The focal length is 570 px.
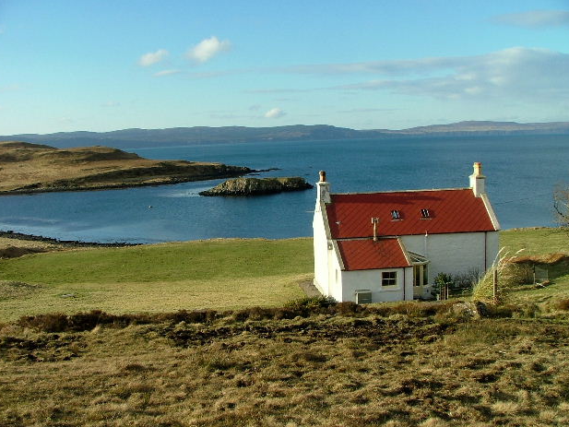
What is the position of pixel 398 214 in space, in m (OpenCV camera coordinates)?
(6.99, 0.06, 34.60)

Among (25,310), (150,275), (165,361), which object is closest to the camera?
(165,361)

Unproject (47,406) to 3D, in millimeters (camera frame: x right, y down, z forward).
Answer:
(-6262, 5094, 14960)

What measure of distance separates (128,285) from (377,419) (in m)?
28.2

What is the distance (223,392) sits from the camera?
15908 mm

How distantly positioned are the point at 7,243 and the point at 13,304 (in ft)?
140

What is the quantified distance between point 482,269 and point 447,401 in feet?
67.7

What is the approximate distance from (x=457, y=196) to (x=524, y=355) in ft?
60.9

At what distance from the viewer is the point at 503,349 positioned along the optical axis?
19322 mm

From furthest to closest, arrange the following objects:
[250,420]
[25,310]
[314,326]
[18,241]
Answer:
[18,241] → [25,310] → [314,326] → [250,420]

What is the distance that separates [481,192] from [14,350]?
27.9 m

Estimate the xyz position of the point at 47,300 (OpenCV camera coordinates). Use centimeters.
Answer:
(-1372, 502, 3277)

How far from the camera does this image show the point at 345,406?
14630mm

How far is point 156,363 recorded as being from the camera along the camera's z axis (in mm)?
18953

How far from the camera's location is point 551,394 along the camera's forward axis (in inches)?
596

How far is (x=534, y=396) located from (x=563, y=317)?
9770 mm

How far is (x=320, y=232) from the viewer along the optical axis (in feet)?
115

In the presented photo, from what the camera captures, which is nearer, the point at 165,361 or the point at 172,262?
the point at 165,361

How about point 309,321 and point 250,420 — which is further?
point 309,321

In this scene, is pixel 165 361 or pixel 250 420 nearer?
pixel 250 420

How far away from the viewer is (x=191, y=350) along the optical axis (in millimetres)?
20501

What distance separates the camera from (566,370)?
17.0 meters

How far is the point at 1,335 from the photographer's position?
927 inches
